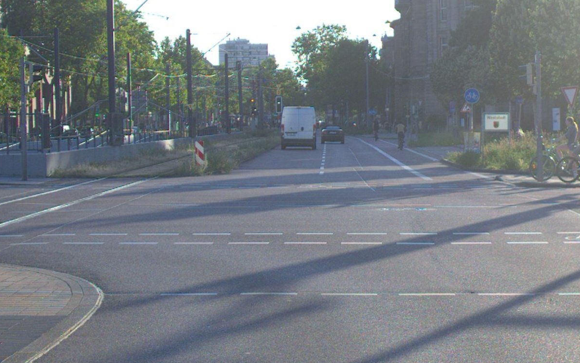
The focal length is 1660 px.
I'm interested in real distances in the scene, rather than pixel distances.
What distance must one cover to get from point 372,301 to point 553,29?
1776 inches

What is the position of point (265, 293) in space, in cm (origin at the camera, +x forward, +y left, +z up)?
(1505, 22, -100)

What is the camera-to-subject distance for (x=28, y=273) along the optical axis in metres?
17.0

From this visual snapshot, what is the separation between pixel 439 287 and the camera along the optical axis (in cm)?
1558

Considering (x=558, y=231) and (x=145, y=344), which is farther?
(x=558, y=231)

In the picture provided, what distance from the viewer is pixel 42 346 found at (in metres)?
11.5

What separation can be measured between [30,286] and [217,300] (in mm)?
2096

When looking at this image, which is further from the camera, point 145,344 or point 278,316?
point 278,316

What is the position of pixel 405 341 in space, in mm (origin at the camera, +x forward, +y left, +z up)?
(11718, -820, -1123)

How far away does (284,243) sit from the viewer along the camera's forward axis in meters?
21.4

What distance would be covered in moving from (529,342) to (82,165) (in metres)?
38.4

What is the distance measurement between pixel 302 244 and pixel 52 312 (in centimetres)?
764

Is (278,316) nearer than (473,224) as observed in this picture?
Yes

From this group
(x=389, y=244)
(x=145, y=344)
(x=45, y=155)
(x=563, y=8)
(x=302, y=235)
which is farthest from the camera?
(x=563, y=8)

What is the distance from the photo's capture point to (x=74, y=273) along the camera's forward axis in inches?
677

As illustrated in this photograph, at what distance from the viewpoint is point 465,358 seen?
10.9 m

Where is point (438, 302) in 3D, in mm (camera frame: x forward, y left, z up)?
(14384, -1293, -1046)

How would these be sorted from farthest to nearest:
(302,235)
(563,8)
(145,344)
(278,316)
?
1. (563,8)
2. (302,235)
3. (278,316)
4. (145,344)

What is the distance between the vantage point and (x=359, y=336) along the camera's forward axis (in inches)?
473

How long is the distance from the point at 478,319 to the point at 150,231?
11160 millimetres

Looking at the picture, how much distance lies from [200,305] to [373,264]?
4.30 meters

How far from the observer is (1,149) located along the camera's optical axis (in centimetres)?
4822

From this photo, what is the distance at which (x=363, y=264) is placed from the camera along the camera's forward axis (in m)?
18.1
